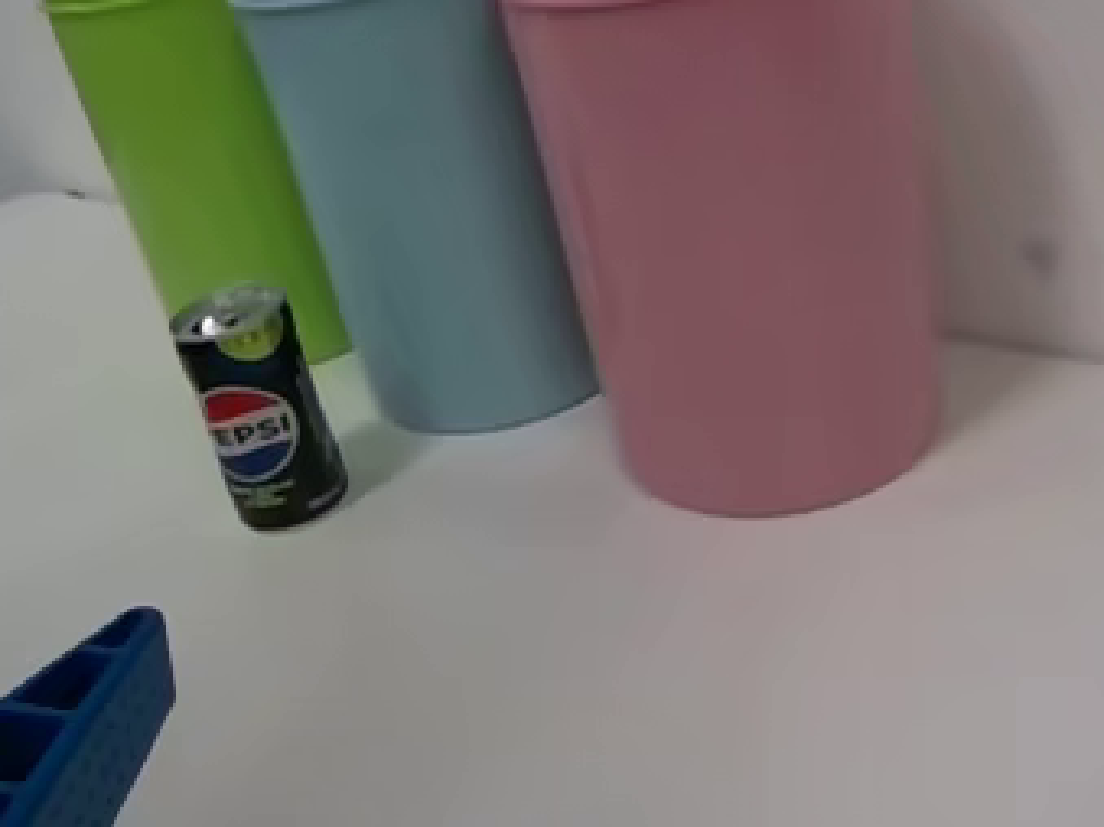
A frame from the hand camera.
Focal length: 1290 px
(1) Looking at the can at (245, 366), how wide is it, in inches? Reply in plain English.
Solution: The real-world width of the can at (245, 366) is close to 1.9 inches.
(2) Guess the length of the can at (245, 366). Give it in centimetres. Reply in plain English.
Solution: The longest visible dimension of the can at (245, 366) is 11.1 centimetres.
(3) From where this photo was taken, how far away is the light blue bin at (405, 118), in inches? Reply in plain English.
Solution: The range from the camera to the light blue bin at (405, 118) is 21.9 inches.
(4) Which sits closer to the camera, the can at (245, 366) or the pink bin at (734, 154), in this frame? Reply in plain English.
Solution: Comparing how far the can at (245, 366) and the pink bin at (734, 154) are from the camera, the nearer is the pink bin.
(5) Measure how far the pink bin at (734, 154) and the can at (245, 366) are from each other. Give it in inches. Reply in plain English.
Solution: distance from the pink bin at (734, 154) to the can at (245, 366) is roughly 9.3 inches
